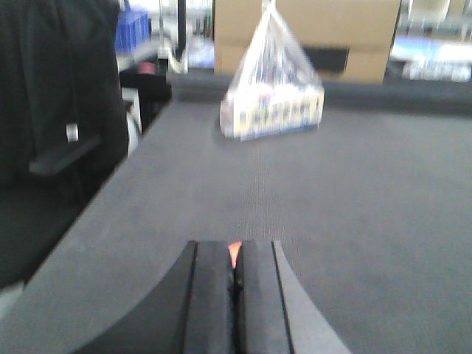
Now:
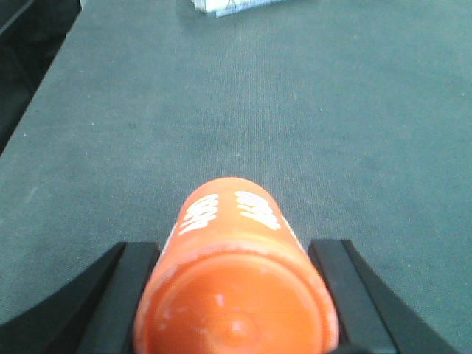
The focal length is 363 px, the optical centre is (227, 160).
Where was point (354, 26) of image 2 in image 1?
[343, 145]
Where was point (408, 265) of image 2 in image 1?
[397, 280]
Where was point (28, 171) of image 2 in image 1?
[104, 219]
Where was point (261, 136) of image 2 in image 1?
[276, 203]
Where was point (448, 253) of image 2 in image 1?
[429, 274]
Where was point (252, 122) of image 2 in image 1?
[269, 195]
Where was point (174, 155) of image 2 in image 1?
[210, 212]
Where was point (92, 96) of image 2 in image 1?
[151, 180]
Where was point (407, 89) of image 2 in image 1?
[388, 179]
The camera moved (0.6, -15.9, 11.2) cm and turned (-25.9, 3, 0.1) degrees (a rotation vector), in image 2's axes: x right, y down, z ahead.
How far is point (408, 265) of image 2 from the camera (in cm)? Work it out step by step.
Match in image 1: (397, 280)
Lens distortion: small
Without the rotation = (397, 280) rotated by (25.9, -3, -0.1) degrees = (368, 110)
Parallax in y = 110 − 265 = -155 px
Pixels from centre = 110 − 160 = -50 px
Depth = (focal length × move down − pixels from centre × move ahead) ÷ parallax = (363 × (-15.9) − (-50) × 11.2) ÷ (-155) = (-5771.7 − (-560)) ÷ (-155) = -5211.7 ÷ (-155) = 33.6 cm
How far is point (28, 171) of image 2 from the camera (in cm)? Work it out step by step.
Match in image 1: (104, 219)
Lens distortion: small
Without the rotation = (104, 219) rotated by (25.9, -3, -0.1) degrees = (78, 51)
Parallax in y = 51 − 171 = -120 px
Pixels from centre = 51 − 160 = -109 px
Depth = (focal length × move down − pixels from centre × move ahead) ÷ parallax = (363 × (-15.9) − (-109) × 11.2) ÷ (-120) = (-5771.7 − (-1220.8)) ÷ (-120) = -4550.9 ÷ (-120) = 37.9 cm
